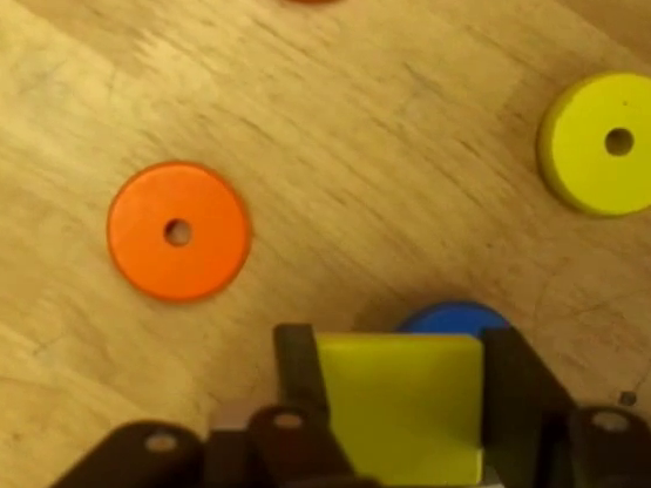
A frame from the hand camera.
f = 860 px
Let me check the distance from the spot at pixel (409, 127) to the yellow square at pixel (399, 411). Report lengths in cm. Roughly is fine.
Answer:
9 cm
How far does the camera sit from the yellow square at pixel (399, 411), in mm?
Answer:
165 mm
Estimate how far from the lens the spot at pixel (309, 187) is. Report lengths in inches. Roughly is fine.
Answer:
9 in
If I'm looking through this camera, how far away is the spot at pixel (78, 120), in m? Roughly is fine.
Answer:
0.22 m
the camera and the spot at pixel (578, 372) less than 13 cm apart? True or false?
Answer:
False
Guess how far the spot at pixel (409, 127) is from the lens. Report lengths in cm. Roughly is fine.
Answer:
23 cm
